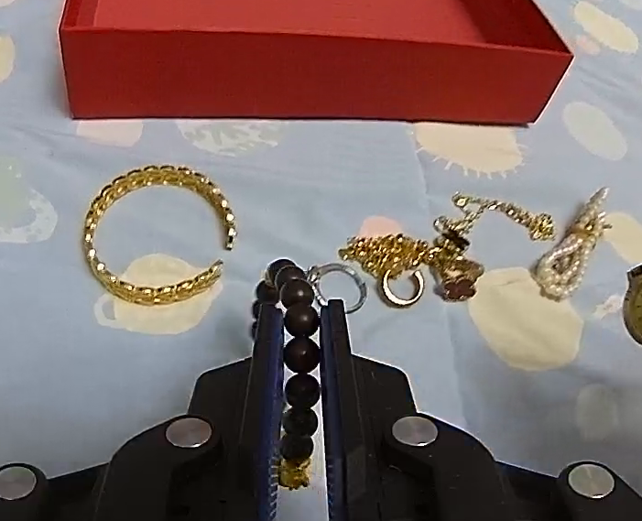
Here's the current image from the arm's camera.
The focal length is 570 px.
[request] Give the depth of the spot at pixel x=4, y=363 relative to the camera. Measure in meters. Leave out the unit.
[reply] 0.168
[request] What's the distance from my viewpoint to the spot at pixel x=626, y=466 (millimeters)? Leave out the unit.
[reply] 195
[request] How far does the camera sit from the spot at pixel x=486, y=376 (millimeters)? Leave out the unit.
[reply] 207
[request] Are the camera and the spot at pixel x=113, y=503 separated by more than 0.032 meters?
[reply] Yes.
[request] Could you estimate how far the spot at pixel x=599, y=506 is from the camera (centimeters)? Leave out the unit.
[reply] 6.3
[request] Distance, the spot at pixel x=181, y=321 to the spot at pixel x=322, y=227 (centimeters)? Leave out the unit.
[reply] 7.0
